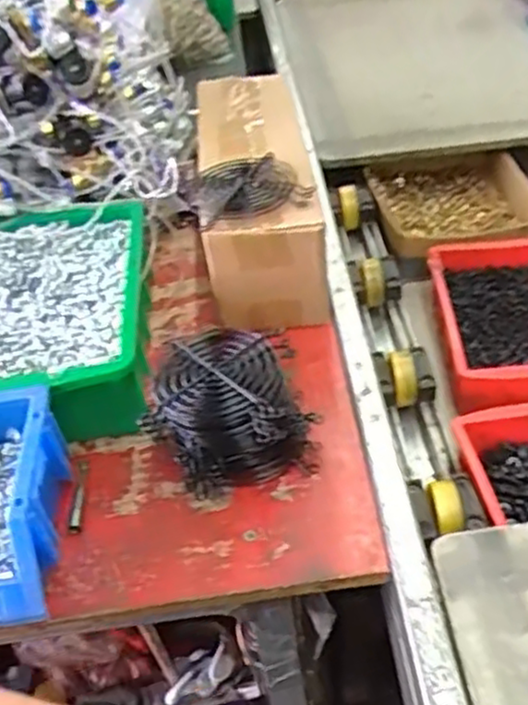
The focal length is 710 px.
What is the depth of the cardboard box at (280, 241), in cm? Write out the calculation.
Edge pixels: (252, 76), (269, 329)
Real span ≈ 24.6 cm
Apparent span = sqrt((269 - 252)^2 + (329 - 76)^2) = 254 px
Depth = focal length * real span / apparent span = 710 * 24.6 / 254 = 68.8 cm
